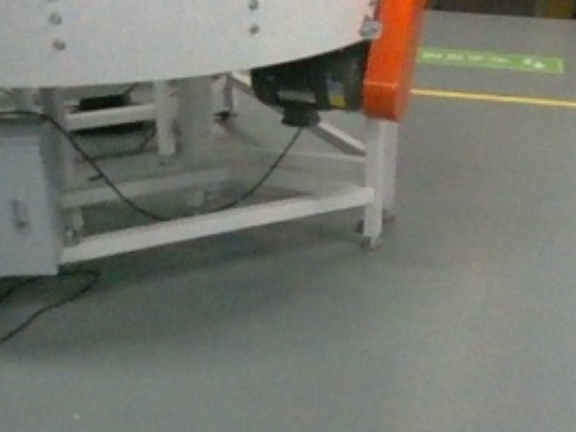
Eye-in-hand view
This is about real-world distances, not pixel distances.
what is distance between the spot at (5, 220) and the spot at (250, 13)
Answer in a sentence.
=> Going straight from the spot at (5, 220) to the spot at (250, 13) covers 0.68 metres.
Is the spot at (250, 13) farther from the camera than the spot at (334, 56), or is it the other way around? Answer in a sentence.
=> Between the spot at (250, 13) and the spot at (334, 56), the one lying at greater depth is the spot at (334, 56).
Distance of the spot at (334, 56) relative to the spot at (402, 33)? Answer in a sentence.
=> The estimated distance from the spot at (334, 56) to the spot at (402, 33) is 0.17 metres.
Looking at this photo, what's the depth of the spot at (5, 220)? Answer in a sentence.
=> In camera coordinates, the spot at (5, 220) has a depth of 1.91 metres.
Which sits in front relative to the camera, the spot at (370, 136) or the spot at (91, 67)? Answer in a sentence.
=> When the spot at (370, 136) and the spot at (91, 67) are compared by distance to the camera, the closer is the spot at (91, 67).
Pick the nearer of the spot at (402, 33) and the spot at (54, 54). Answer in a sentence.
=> Weighing the spot at (402, 33) against the spot at (54, 54) for camera distance, the nearer is the spot at (54, 54).
